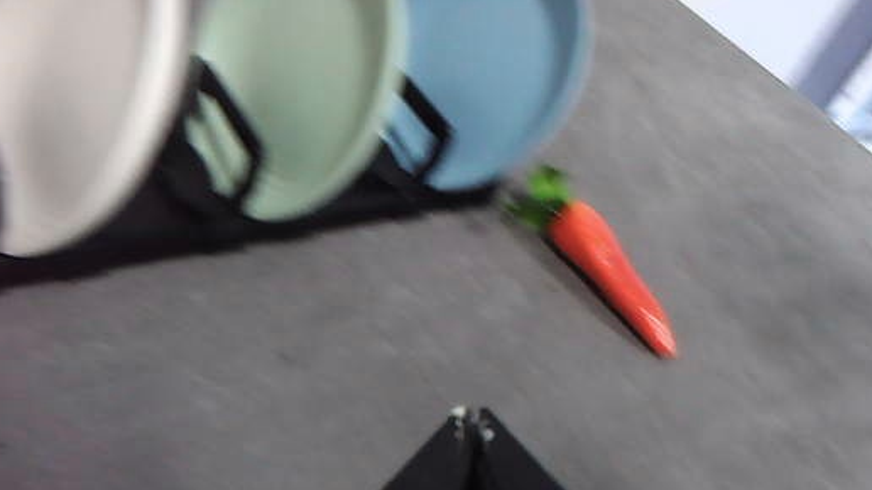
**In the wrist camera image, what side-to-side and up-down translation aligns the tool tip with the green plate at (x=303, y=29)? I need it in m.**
0.112 metres left, 0.049 metres up

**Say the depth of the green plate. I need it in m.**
about 0.510 metres

